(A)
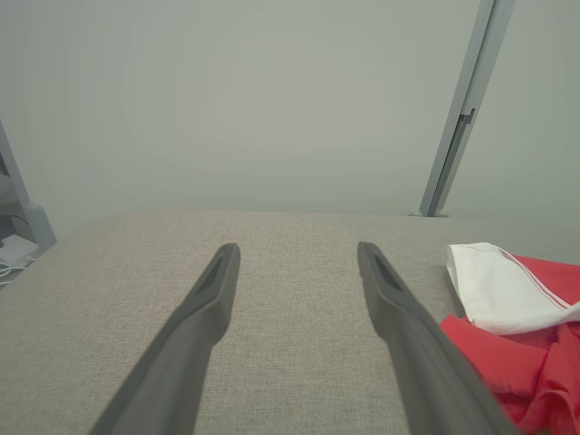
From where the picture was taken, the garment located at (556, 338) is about 213mm away.
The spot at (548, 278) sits 268mm from the camera.
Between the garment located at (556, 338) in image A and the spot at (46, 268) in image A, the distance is 501mm.
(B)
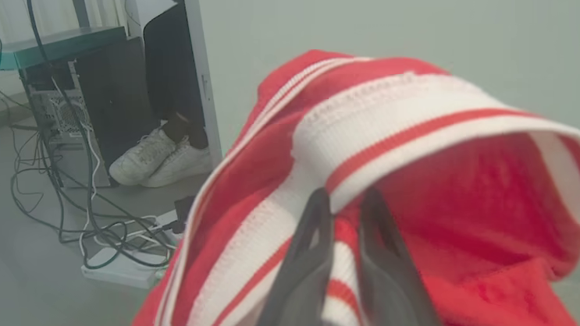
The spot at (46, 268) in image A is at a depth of 335mm.
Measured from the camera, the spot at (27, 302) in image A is 281mm away.
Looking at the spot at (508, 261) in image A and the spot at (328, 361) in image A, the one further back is the spot at (508, 261) in image A.
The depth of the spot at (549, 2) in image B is 472mm.
